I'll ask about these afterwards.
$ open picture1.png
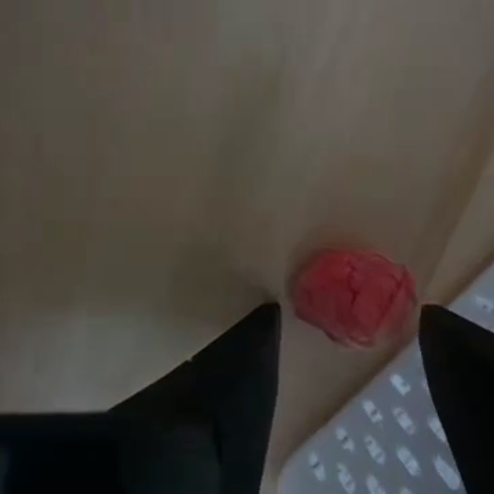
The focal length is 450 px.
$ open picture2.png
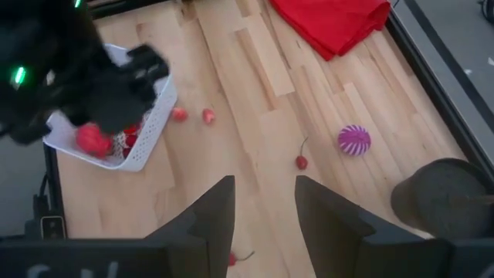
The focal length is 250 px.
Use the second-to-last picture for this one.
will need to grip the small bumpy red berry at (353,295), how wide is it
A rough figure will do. approx. 0.03 metres
